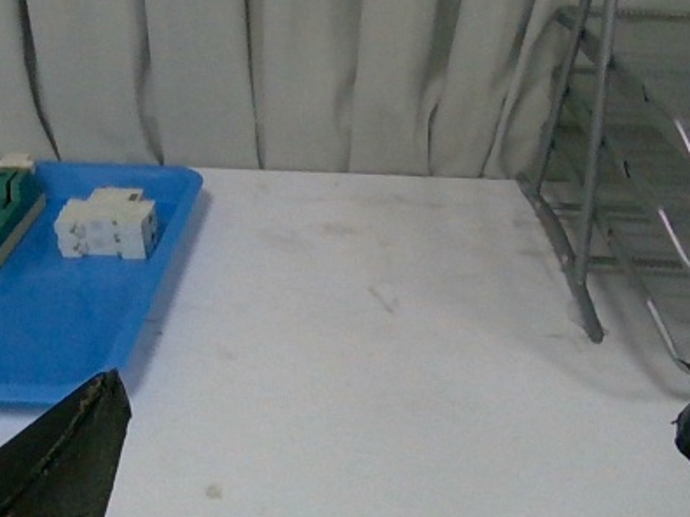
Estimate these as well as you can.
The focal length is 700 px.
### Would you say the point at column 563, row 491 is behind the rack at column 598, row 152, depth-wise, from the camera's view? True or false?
False.

